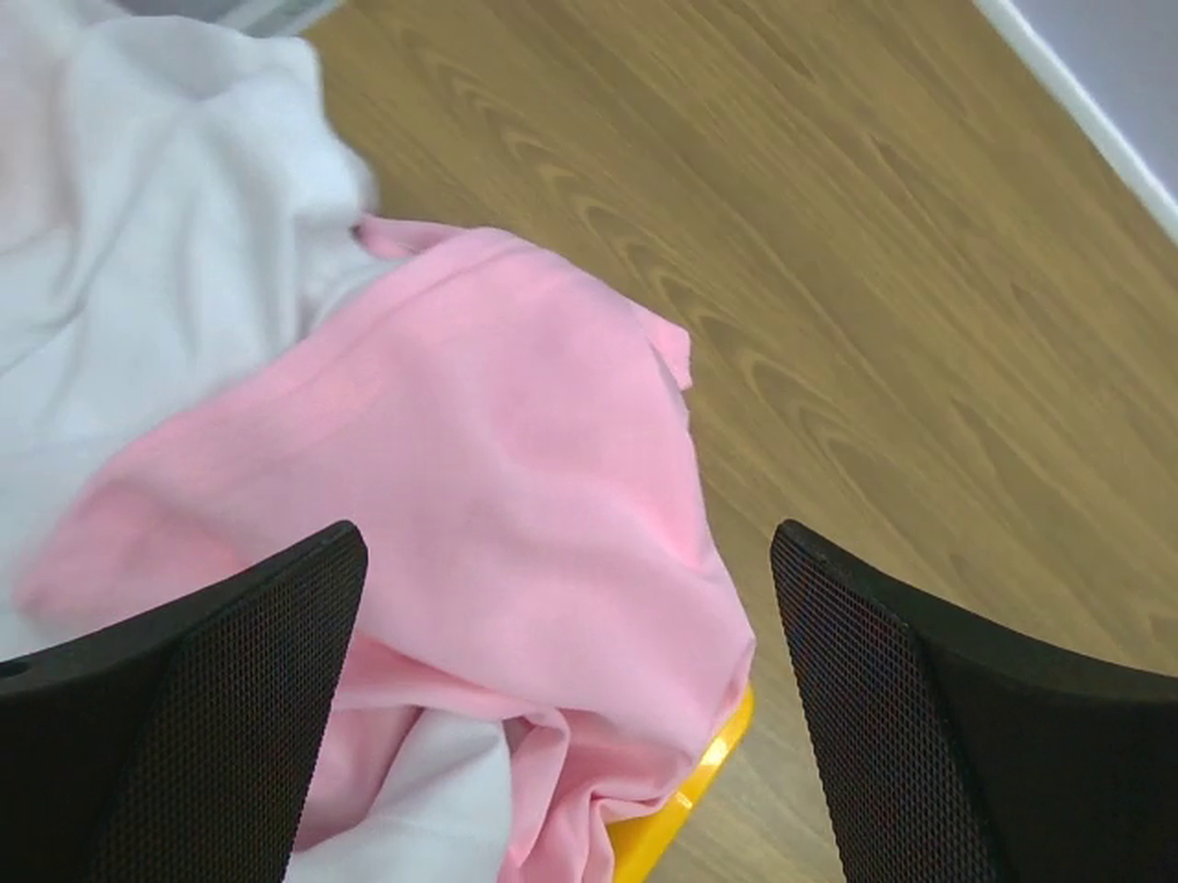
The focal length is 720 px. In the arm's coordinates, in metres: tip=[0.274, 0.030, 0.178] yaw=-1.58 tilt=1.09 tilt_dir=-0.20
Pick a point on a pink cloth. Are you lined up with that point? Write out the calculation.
Pink cloth: at (485, 412)
Going straight down, the gripper lands at: (490, 554)
Gap right in the image ≈ -0.003 m
Gap up in the image ≈ 0.042 m
Image right, in the arm's axes = (cos(yaw), sin(yaw)) = (cos(-1.58), sin(-1.58)) = (-0.009, -1.000)
Image up, in the arm's axes = (-sin(yaw), cos(yaw)) = (1.000, -0.009)
Move = gap right × image right + gap up × image up = -0.003 × (-0.009, -1.000) + 0.042 × (1.000, -0.009) = (0.042, 0.003) m
Target = tip + move = (0.274, 0.030) + (0.042, 0.003) = (0.316, 0.033) m
Length of the move = √(0.042² + 0.003²) = 0.042 m
Lined up (within 0.02 m)? 0.042 ≥ 0.02, so no
